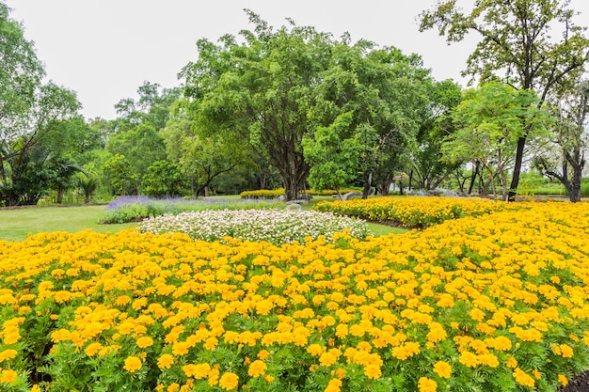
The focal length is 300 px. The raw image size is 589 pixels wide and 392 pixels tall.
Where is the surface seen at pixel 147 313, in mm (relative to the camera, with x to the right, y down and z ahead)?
(-1214, 970, 2467)

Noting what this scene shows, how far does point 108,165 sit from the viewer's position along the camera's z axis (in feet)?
81.8

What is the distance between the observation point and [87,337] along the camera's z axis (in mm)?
1933

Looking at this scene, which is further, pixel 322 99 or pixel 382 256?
pixel 322 99

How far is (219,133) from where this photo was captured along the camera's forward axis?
19469 millimetres

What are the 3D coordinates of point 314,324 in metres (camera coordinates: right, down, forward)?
(0.15, 0.96, 2.23)

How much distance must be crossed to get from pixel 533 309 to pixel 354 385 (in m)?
1.85

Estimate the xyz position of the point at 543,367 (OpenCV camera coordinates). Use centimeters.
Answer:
(182, 125, 219)

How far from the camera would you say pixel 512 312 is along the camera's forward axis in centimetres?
241

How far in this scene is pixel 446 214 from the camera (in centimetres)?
950

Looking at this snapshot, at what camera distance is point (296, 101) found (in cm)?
1631

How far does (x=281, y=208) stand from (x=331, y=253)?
33.0ft

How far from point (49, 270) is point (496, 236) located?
5937mm

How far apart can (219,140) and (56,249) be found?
18.6 meters

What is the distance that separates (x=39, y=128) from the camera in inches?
723

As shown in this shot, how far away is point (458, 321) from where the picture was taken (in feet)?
7.75

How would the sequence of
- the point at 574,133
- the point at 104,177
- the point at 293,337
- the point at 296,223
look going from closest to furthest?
the point at 293,337 → the point at 296,223 → the point at 574,133 → the point at 104,177

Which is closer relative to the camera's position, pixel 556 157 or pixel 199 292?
pixel 199 292

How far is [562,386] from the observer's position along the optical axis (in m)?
2.51

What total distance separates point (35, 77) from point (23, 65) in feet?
2.52

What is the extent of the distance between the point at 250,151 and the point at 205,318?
21.0 meters

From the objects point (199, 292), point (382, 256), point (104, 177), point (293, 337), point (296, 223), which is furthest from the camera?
point (104, 177)

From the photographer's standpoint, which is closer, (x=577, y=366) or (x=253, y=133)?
(x=577, y=366)
